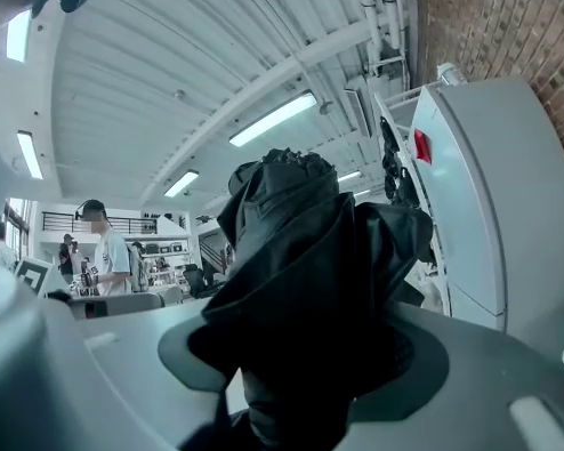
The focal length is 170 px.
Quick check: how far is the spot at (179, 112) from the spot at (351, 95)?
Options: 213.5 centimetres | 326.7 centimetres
213.5 centimetres
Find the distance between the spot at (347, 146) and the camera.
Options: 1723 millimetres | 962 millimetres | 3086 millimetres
3086 millimetres
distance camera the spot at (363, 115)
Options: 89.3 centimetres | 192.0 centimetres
192.0 centimetres
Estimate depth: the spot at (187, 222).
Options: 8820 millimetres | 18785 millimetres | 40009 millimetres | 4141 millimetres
4141 millimetres
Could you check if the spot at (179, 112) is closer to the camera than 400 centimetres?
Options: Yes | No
Yes
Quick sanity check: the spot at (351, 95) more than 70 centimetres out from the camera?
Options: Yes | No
Yes
